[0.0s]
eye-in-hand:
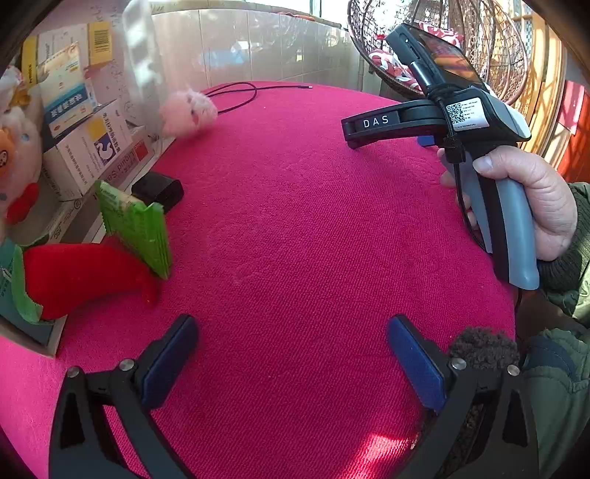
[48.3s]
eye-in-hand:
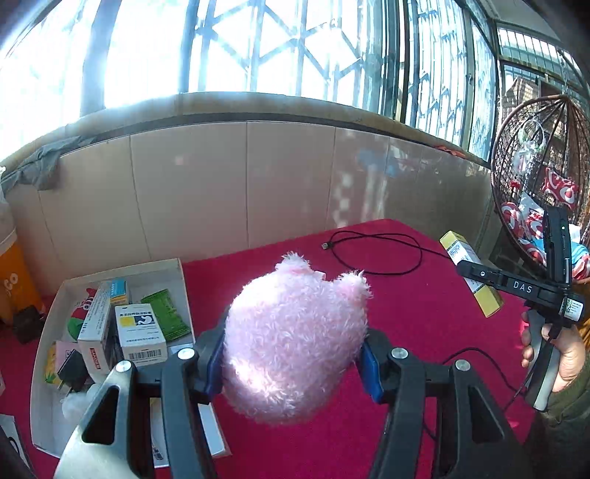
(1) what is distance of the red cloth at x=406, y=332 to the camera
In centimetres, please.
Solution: 29.3
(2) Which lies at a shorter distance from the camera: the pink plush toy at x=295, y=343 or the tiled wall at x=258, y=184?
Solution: pink plush toy
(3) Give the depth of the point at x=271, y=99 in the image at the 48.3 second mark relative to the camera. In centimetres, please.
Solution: 37.9
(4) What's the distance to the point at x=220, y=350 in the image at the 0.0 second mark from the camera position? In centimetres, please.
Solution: 10.9
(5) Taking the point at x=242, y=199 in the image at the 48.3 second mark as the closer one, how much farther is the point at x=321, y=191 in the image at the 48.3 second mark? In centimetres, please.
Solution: 8.7
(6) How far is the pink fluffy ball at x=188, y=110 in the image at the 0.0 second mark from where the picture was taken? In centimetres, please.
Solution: 21.2
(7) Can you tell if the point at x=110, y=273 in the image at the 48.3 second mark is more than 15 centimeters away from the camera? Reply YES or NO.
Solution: YES.
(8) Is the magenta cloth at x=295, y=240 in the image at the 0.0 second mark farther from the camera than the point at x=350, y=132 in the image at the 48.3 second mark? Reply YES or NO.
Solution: NO.
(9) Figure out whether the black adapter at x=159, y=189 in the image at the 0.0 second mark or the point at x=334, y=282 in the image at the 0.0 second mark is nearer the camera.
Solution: point at x=334, y=282 in the image at the 0.0 second mark
